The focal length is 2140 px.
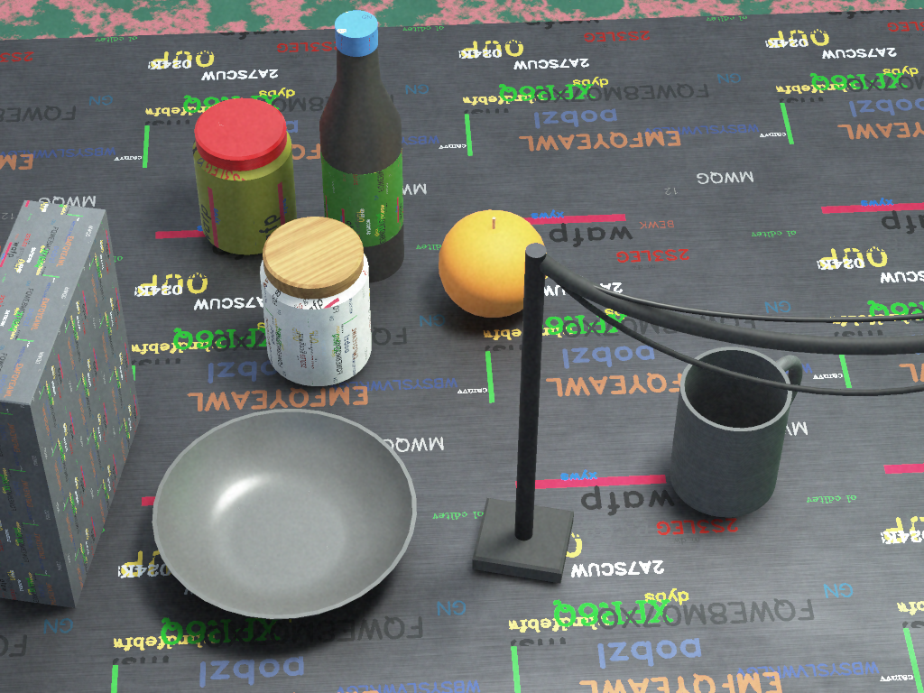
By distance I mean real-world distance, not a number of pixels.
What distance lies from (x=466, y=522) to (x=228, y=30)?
144.3cm

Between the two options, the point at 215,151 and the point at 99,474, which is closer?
the point at 99,474

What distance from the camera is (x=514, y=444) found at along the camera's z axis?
60.74 inches

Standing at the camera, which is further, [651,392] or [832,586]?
[651,392]

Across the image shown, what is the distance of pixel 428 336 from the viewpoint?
1.61 metres

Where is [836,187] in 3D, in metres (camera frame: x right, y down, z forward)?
(0.300, -0.128, 1.722)

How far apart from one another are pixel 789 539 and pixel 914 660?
0.12 m

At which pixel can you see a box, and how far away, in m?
(60,399), 1.348 m

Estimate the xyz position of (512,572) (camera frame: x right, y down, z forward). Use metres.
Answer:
(0.034, 0.154, 1.461)

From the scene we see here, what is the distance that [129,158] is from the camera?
1741 millimetres

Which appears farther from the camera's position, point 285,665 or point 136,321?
point 136,321

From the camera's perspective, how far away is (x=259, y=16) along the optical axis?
9.247ft

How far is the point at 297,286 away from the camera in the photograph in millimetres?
1498

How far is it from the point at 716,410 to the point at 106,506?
435mm

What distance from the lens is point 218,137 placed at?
160.3cm

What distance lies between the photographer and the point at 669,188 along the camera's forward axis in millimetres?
1720

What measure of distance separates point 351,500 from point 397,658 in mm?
132

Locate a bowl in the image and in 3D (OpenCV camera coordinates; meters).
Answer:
(284, 513), at (-0.124, 0.117, 1.495)

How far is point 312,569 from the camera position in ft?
4.80
